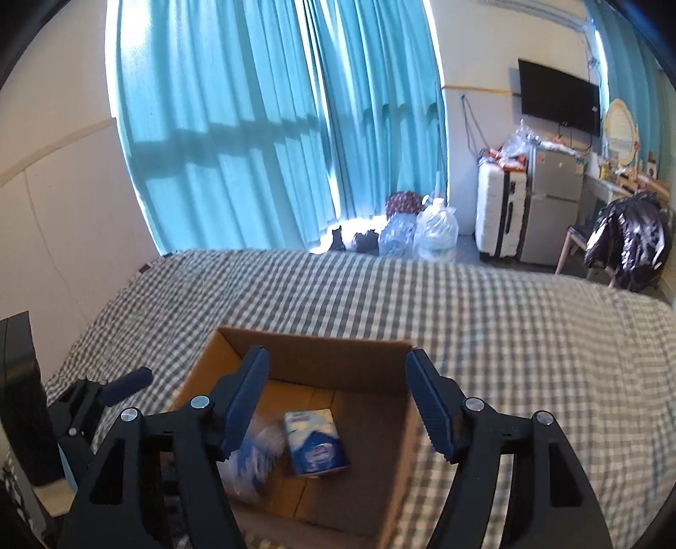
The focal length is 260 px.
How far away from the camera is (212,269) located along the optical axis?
572mm

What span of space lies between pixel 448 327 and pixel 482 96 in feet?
6.044

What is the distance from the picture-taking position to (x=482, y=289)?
361 mm

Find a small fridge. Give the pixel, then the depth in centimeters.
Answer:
(549, 207), 117.6 centimeters

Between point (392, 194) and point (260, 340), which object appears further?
point (392, 194)

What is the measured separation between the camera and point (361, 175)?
202.0 centimetres

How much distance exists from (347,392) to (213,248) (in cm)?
95.6

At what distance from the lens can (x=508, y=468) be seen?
17.4 centimetres

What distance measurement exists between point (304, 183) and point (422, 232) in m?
0.815

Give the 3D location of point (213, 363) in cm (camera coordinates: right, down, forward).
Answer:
(-14.0, 9.1, 26.0)

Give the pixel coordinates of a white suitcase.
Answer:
(501, 216)

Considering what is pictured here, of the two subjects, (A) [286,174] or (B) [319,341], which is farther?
(A) [286,174]

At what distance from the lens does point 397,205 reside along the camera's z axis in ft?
6.298

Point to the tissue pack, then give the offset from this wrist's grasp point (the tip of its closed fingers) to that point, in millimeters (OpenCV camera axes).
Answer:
(314,447), offset (-24, 131, 99)

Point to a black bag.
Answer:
(625,237)

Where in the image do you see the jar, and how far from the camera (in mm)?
(258, 460), 201 mm

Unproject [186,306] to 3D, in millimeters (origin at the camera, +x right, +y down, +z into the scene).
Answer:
(-316, 49, 481)

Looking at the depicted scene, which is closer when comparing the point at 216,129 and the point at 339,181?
the point at 216,129

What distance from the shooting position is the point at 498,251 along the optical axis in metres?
1.484

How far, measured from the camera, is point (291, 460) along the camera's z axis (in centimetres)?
23.4

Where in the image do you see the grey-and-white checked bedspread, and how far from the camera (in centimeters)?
(506, 320), 30.6 centimeters

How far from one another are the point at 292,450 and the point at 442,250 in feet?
4.400

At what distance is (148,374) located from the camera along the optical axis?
16.8 centimetres
